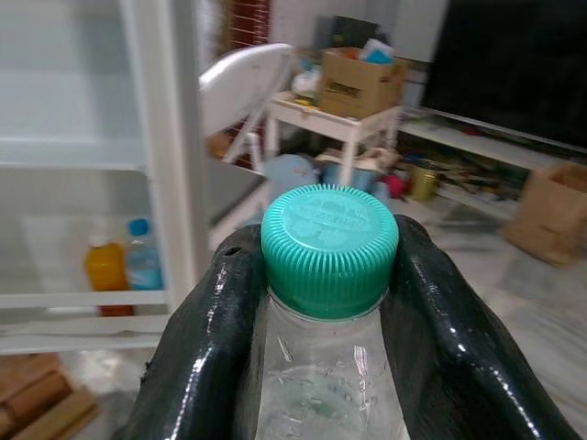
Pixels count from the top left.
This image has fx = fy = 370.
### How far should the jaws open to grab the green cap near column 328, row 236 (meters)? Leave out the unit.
0.028

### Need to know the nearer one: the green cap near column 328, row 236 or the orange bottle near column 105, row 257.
green cap

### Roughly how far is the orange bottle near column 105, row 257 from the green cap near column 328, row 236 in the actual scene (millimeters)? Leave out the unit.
585

